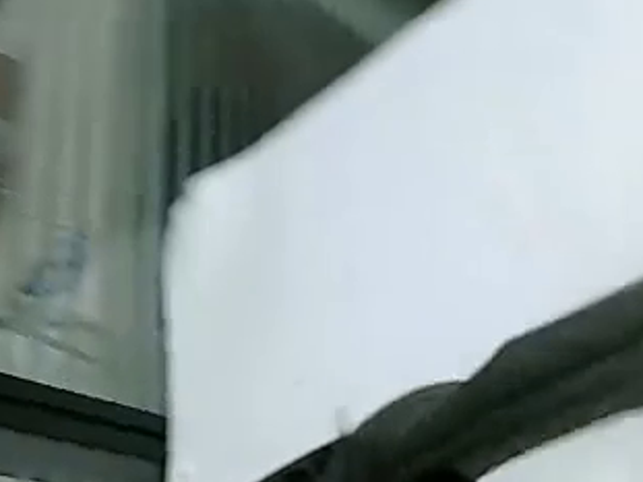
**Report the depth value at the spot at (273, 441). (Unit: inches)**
22.2 in

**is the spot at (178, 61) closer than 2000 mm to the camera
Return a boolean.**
true

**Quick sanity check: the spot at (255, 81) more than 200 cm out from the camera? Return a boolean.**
false

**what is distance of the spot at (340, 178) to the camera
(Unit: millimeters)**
603 mm

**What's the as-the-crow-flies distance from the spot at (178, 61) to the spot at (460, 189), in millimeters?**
686 mm

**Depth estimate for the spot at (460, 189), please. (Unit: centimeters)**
52.0 cm

